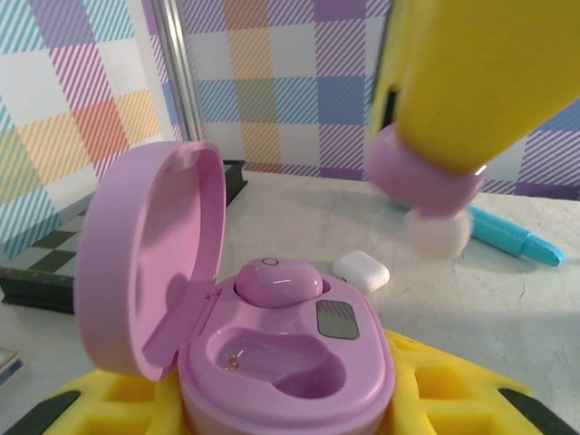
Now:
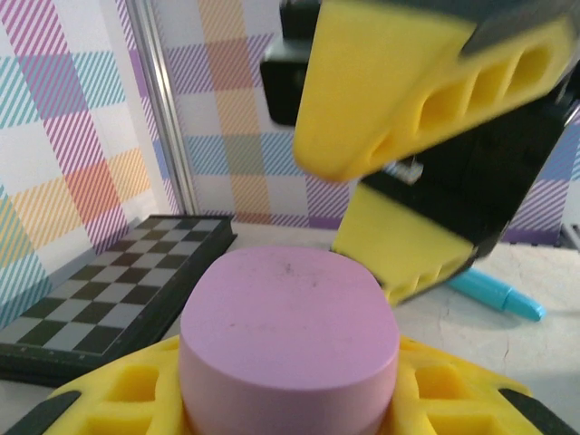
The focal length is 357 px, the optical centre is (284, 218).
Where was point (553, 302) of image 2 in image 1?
[571, 250]
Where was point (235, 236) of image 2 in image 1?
[245, 182]
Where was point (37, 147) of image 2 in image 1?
[43, 77]
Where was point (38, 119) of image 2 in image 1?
[43, 47]
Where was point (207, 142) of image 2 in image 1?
[218, 87]
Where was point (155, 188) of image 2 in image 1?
[164, 132]
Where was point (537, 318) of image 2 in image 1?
[556, 263]
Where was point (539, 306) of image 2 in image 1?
[558, 251]
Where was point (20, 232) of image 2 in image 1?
[28, 166]
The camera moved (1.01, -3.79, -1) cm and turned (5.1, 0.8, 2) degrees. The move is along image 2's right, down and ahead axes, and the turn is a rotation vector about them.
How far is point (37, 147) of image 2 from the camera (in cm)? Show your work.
In image 1: (43, 77)
Lens distortion: small
Without the rotation = (43, 77) rotated by (-5.1, -0.8, -2) degrees = (39, 120)
Shift in y = 120 - 147 = -27 px
Pixels from centre = 120 - 218 = -98 px
Depth = (focal length × move down - pixels from centre × move ahead) / shift = (357 × (-3.79) - (-98) × (-1)) / (-27) = (-1353.03 - 98) / (-27) = -1451.03 / (-27) = 53.7 cm
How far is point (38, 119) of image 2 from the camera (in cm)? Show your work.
In image 1: (43, 47)
Lens distortion: small
Without the rotation = (43, 47) rotated by (-5.1, -0.8, -2) degrees = (40, 91)
Shift in y = 91 - 119 = -28 px
Pixels from centre = 91 - 218 = -127 px
Depth = (focal length × move down - pixels from centre × move ahead) / shift = (357 × (-3.79) - (-127) × (-1)) / (-28) = (-1353.03 - 127) / (-28) = -1480.03 / (-28) = 52.9 cm
